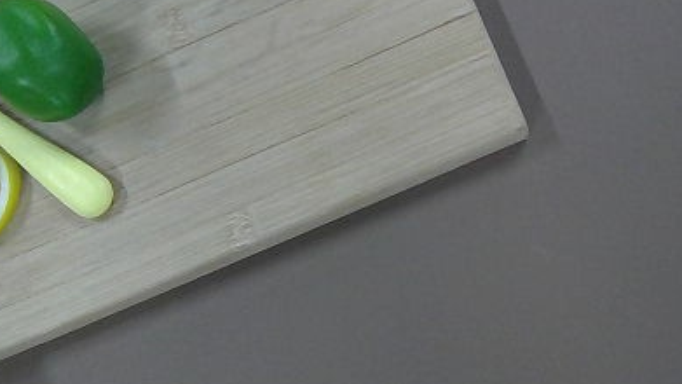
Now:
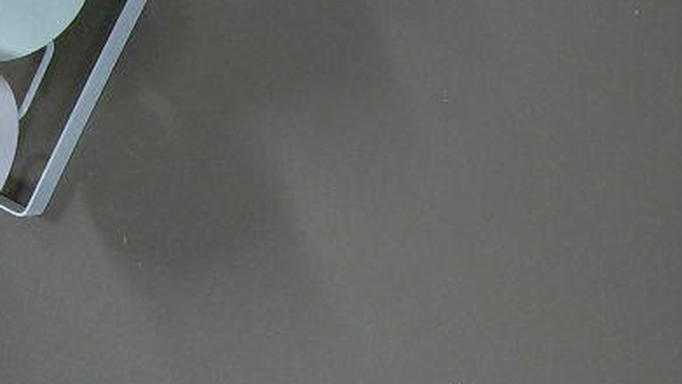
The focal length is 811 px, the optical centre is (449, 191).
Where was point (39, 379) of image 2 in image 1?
out of view
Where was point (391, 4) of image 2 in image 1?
out of view
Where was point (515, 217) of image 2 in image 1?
out of view
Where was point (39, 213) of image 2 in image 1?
out of view
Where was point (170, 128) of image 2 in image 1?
out of view
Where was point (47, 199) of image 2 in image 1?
out of view
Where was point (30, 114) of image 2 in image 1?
out of view
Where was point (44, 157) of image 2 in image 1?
out of view
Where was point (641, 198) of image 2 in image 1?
out of view
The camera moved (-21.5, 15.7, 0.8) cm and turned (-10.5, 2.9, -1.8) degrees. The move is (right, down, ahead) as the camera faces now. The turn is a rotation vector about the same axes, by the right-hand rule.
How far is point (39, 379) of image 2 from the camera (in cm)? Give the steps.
In image 1: out of view, so can't triangulate
Estimated depth ≈ 41.6 cm
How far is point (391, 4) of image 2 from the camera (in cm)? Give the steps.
In image 1: out of view, so can't triangulate
Estimated depth ≈ 39.8 cm
